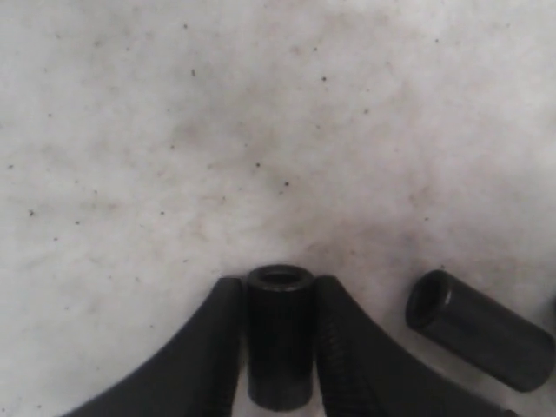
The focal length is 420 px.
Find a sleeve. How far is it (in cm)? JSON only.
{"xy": [280, 343], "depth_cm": 10.7}
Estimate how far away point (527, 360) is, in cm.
10.6
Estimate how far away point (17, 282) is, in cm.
12.1
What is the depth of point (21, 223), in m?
0.118
